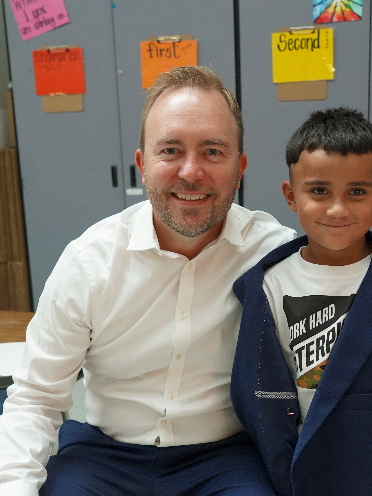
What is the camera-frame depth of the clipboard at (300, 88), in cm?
266.0
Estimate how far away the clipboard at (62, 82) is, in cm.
302.5
